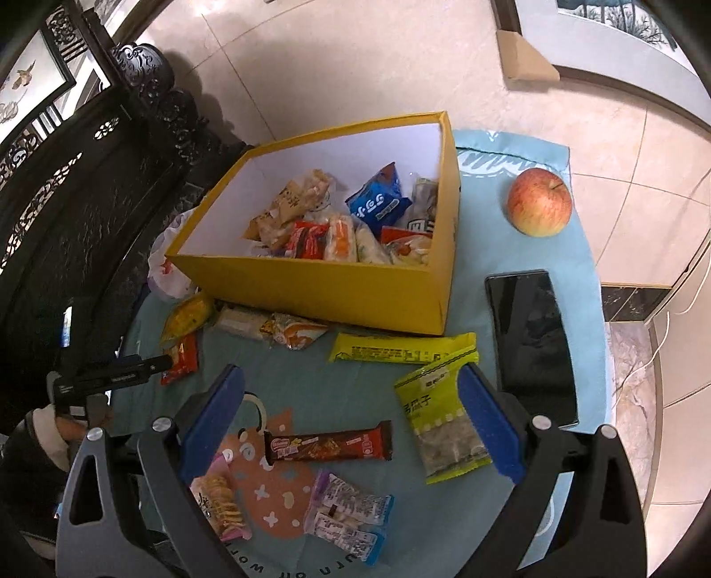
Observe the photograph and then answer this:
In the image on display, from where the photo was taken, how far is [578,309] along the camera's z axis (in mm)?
203

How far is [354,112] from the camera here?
43.1 cm

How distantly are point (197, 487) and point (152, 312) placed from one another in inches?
13.25

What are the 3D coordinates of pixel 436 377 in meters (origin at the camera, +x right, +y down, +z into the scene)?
(0.071, 0.073, 0.217)

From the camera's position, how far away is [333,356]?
0.259m

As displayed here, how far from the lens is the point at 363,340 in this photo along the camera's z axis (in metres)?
0.249

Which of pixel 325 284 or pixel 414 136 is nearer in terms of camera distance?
pixel 325 284

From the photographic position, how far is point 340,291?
0.212m

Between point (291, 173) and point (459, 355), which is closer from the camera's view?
point (459, 355)

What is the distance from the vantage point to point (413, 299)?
18.8cm

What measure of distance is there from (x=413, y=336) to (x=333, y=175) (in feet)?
0.907

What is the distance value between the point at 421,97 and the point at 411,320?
15.57 inches

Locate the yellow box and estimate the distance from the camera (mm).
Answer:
(310, 284), 218 mm

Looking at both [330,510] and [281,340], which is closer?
[330,510]

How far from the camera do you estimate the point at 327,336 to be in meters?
0.289

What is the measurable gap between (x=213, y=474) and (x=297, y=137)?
0.444 m

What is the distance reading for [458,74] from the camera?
0.316 metres

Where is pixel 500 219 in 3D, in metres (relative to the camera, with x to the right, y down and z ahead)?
(0.182, -0.089, 0.295)
